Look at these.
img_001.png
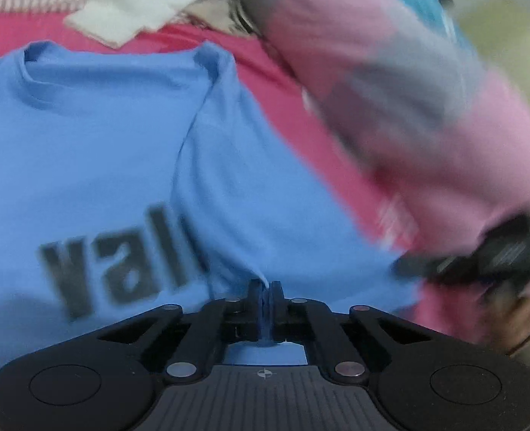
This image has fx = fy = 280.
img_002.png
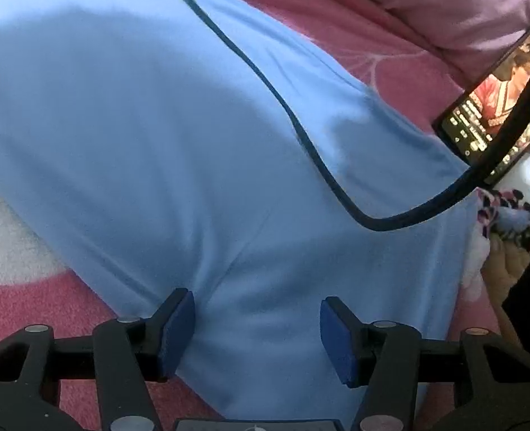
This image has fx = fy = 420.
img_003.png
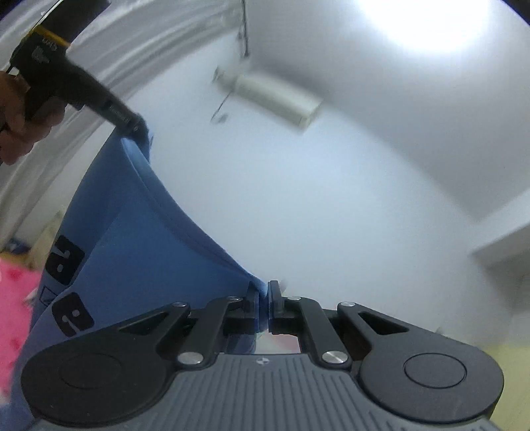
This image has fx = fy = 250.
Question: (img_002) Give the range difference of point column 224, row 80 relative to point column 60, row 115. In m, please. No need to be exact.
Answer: ~0.06 m

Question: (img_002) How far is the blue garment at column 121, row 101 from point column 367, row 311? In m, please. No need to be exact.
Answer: ~0.16 m

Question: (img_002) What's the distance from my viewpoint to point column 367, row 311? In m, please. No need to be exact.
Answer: ~0.18 m

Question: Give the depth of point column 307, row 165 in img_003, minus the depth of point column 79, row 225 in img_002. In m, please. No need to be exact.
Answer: 1.60 m

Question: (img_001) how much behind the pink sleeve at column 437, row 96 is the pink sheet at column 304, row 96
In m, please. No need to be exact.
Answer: ~0.10 m

